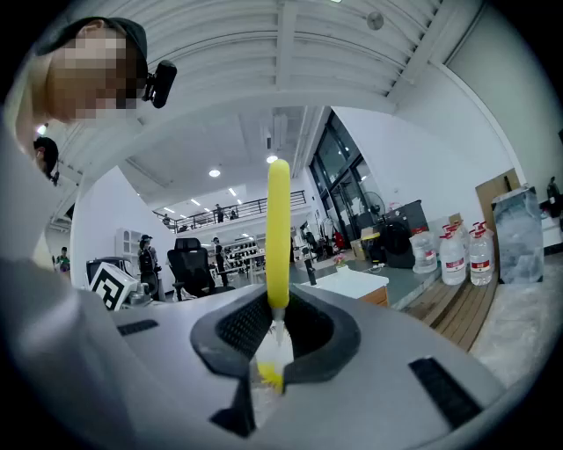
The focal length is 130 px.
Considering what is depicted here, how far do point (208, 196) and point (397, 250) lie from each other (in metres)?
7.252

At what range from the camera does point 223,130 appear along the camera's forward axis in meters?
3.847

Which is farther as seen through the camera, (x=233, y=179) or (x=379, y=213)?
(x=233, y=179)

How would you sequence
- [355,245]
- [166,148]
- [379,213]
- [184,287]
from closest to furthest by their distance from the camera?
[184,287] → [379,213] → [355,245] → [166,148]

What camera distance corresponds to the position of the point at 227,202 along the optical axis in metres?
6.609

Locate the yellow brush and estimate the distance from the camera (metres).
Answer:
(279, 221), 0.080 metres

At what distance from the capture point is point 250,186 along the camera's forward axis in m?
6.819

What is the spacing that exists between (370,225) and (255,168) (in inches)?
213.97

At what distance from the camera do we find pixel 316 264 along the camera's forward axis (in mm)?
4088

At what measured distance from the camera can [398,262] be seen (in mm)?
1526

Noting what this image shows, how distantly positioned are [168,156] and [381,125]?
6.357 meters

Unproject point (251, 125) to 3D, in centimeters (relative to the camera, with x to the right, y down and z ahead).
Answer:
(-102.6, -330.6, 399.3)

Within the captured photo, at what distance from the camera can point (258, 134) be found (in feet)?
14.630

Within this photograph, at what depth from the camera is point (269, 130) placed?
441.1 cm

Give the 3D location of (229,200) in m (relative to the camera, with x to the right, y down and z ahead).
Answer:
(-2.679, -1.000, 6.612)

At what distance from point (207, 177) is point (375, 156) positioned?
20.633ft

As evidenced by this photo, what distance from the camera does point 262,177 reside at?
267.78 inches

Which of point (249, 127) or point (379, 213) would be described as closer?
point (379, 213)
